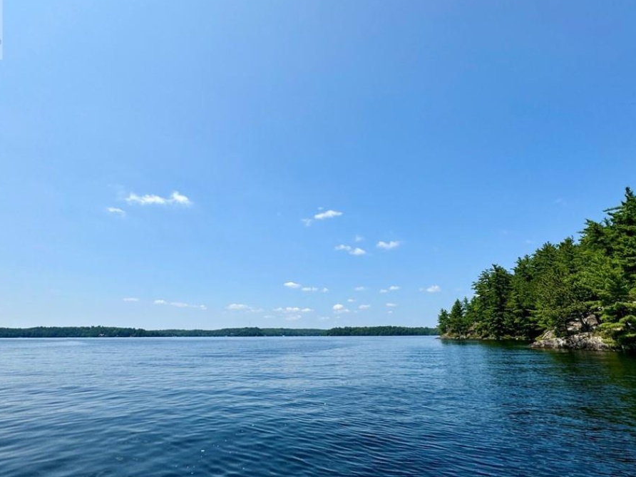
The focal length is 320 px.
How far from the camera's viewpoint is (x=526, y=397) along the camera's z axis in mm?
25367

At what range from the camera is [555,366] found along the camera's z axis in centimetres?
4267

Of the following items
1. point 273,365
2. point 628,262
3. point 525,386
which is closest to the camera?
point 525,386

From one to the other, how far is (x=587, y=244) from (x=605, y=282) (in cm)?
2967

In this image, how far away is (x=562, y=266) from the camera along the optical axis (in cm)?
8317

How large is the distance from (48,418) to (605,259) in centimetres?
8303

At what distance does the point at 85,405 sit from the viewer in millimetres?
21265

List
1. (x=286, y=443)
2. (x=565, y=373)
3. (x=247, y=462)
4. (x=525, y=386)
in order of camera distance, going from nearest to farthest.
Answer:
1. (x=247, y=462)
2. (x=286, y=443)
3. (x=525, y=386)
4. (x=565, y=373)

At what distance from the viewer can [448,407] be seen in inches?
875

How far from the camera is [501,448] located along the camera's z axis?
14.7 metres

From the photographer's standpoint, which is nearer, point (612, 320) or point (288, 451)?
point (288, 451)

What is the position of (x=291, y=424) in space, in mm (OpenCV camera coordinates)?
(-1595, 10422, 17628)

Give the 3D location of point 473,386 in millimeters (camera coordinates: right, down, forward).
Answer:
(14128, 13655, 30364)

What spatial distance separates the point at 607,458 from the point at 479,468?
5669 millimetres

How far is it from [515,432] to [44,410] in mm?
28486

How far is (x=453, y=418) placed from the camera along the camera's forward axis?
771 inches

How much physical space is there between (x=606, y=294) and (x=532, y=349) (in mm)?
23462

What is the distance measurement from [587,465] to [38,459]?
70.8ft

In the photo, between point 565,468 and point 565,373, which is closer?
point 565,468

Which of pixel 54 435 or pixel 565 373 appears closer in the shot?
pixel 54 435

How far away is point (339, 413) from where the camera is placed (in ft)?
66.3

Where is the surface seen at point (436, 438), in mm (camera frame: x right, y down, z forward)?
(5558, 9675, 15699)

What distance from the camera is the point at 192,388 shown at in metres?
28.1
